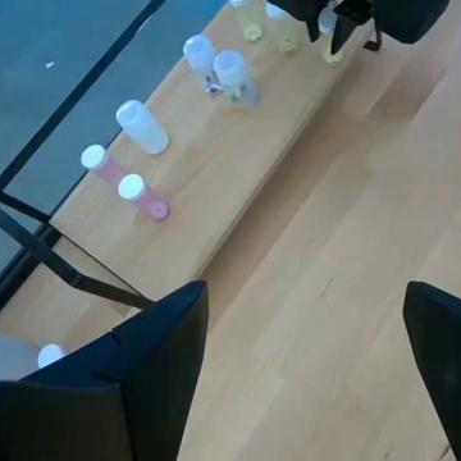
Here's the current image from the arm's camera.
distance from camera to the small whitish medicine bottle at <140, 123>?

Around 0.435 meters.

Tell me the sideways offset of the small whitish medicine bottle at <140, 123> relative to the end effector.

Left: 0.146 meters.

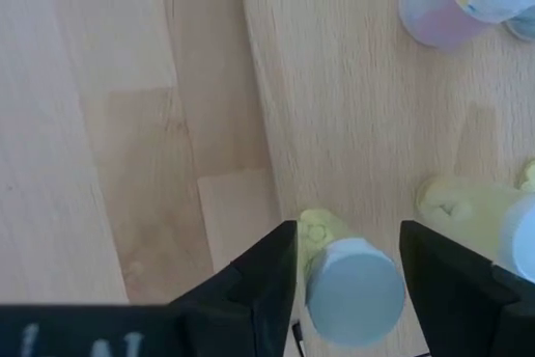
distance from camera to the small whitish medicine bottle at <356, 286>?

Around 0.084 meters.

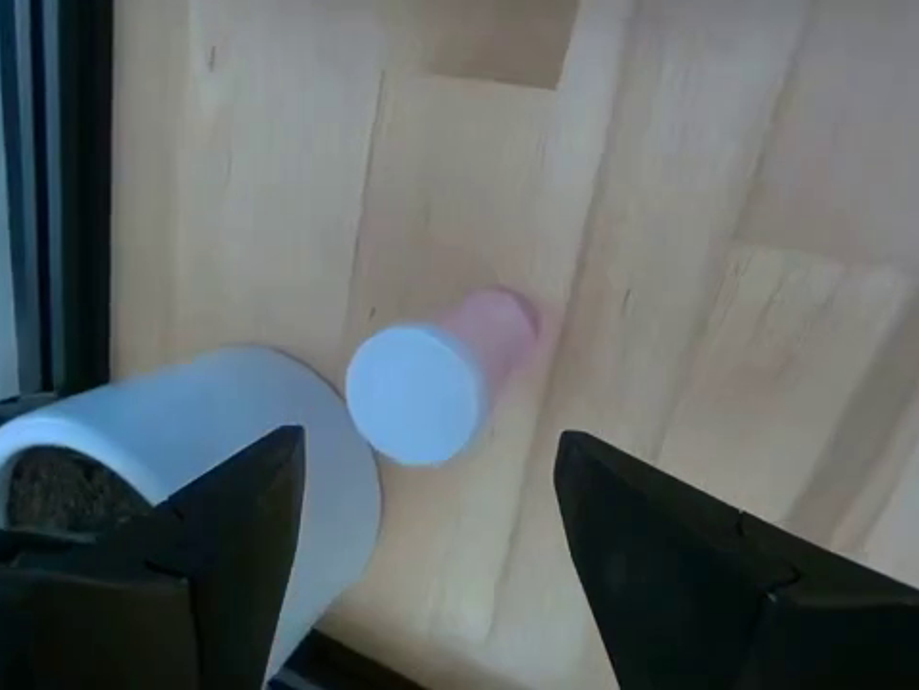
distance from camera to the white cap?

Around 0.115 meters.

